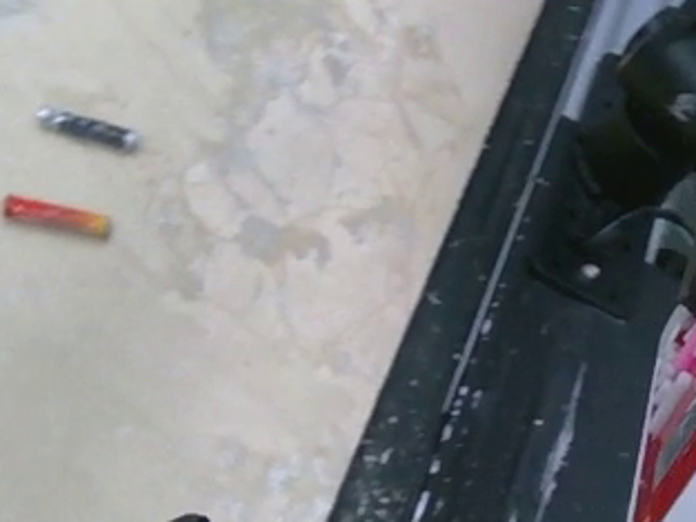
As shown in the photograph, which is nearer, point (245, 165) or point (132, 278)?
point (132, 278)

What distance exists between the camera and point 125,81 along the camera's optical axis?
531 millimetres

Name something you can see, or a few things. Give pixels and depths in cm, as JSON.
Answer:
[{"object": "reddish-orange battery", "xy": [56, 216], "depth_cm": 47.6}, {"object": "dark battery", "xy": [90, 129], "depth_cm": 50.4}, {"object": "black rail", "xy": [496, 496], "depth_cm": 47.7}]

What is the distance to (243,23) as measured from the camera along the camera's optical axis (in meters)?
0.575

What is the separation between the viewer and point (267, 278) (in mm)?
503

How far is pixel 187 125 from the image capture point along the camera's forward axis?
1.740ft

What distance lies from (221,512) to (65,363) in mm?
93

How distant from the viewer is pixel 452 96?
60.2cm

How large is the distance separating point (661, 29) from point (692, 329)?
13.39 inches

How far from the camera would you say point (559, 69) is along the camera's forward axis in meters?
0.647

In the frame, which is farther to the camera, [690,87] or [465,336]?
[465,336]

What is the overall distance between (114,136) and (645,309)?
0.306 metres

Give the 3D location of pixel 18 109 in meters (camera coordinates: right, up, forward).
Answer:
(-0.150, 0.069, 0.504)

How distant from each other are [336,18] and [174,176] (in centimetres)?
15.6

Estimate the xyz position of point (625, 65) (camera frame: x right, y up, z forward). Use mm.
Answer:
(148, 105, 502)

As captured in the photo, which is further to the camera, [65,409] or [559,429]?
[559,429]

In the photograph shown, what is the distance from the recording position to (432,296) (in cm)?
52.8

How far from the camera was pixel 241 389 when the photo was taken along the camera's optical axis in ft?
1.538
